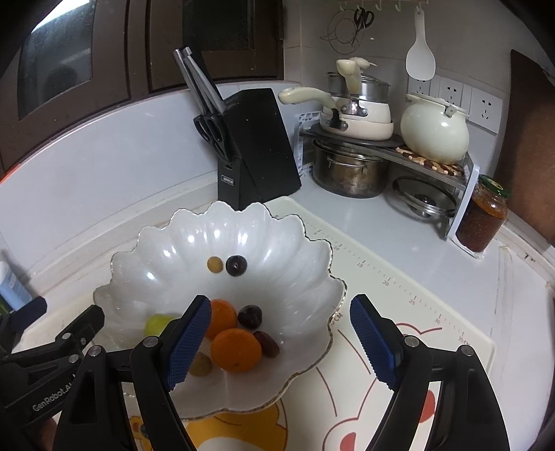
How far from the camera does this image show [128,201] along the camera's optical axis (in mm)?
348

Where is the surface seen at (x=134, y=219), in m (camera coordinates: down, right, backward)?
(-0.015, -0.281, -0.359)

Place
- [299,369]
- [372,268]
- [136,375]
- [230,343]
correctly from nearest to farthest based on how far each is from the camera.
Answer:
[136,375], [299,369], [230,343], [372,268]

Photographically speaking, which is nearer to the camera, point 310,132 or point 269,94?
point 269,94

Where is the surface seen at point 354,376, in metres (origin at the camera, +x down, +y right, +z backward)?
(0.157, 0.081, -0.176)

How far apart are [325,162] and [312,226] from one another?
0.551ft

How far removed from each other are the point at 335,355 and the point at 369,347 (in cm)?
14.9

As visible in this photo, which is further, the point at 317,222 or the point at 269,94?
the point at 317,222

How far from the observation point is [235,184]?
37.9cm

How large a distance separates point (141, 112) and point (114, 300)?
310mm

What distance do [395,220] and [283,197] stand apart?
24.1cm

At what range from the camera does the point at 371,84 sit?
1.109 feet

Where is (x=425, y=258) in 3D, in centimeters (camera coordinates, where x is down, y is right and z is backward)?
(5.4, 25.7, -30.9)

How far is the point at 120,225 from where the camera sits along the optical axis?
0.342 m

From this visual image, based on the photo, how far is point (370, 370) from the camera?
0.586ft

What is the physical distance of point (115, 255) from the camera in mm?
226

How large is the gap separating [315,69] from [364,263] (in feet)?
1.670

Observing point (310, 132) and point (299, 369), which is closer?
point (299, 369)

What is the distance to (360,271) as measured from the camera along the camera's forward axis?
29.7 cm

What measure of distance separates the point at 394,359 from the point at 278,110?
384mm

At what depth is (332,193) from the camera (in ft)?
1.604

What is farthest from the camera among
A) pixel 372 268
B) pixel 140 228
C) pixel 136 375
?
pixel 140 228

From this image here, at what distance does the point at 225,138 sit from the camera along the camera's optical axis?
0.323 metres
